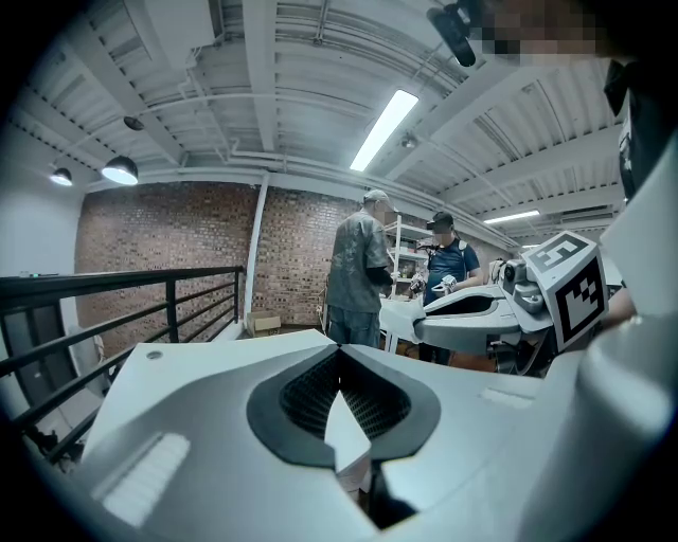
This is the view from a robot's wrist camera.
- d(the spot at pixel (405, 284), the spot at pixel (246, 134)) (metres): 3.77
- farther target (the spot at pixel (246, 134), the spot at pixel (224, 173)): spot at pixel (224, 173)
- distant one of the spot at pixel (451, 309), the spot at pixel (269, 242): spot at pixel (269, 242)
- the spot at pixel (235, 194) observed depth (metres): 2.27
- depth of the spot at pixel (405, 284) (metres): 3.06
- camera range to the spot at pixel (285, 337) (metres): 0.69
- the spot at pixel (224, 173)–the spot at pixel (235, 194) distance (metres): 0.45
